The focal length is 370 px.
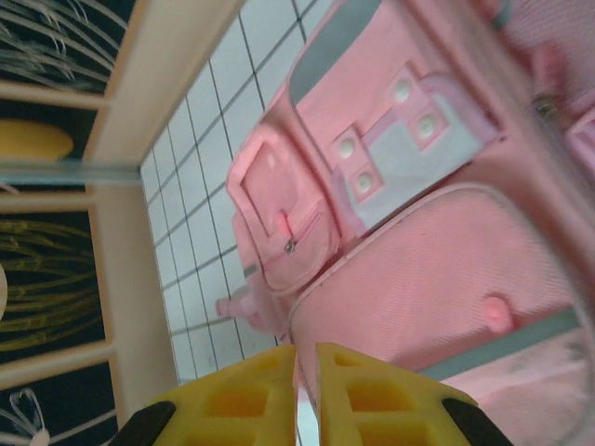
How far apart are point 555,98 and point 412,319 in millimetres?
153

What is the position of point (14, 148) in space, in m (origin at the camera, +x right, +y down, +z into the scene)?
(-0.580, -0.161, 0.745)

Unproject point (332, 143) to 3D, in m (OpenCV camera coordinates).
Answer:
(0.029, -0.068, 0.300)

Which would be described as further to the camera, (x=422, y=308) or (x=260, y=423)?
(x=422, y=308)

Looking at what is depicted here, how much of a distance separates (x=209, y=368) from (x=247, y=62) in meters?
0.512

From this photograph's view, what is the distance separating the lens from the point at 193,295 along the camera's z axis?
2.261 ft

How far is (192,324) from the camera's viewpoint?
70.2cm

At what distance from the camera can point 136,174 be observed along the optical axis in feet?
3.084

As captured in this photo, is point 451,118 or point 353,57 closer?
point 451,118

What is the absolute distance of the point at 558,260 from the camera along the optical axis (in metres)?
0.180

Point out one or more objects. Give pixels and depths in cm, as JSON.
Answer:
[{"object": "bag", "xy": [437, 279], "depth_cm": 23.2}, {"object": "small zip pocket", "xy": [289, 232], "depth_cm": 35.0}]

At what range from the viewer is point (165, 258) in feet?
2.596

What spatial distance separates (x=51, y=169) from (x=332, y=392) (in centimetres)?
95.4

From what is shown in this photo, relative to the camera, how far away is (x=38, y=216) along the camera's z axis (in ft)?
2.622

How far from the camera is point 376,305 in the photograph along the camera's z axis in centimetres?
27.1

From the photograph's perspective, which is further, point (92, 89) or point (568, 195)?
point (92, 89)

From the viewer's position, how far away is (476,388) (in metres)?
0.199

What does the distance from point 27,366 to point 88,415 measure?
6.09 inches
